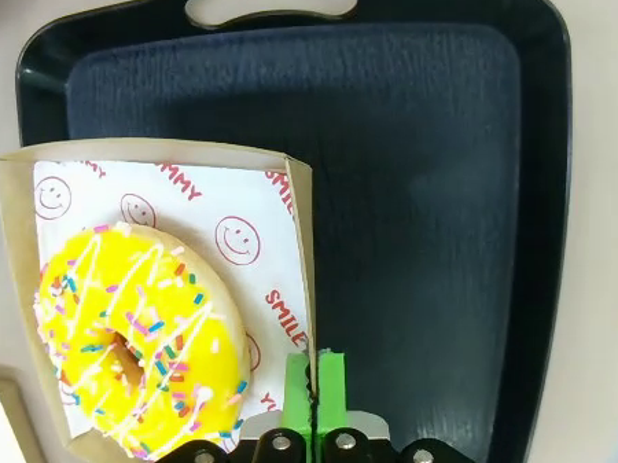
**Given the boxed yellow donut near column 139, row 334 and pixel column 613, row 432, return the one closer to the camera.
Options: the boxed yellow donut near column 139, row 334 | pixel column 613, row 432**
the boxed yellow donut near column 139, row 334

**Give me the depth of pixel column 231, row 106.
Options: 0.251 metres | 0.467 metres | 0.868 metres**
0.251 metres

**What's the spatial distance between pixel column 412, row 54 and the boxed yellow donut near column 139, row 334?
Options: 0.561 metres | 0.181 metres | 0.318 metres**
0.181 metres

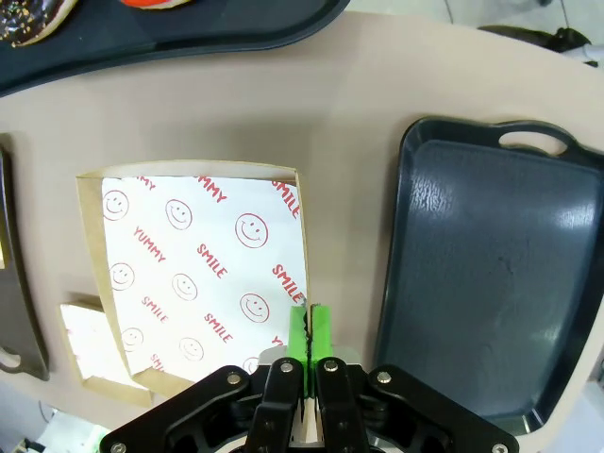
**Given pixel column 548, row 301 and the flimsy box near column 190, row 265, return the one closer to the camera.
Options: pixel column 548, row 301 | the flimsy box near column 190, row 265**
the flimsy box near column 190, row 265

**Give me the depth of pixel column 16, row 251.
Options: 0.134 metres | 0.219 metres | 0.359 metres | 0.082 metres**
0.359 metres

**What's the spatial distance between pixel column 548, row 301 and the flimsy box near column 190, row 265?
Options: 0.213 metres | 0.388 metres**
0.388 metres

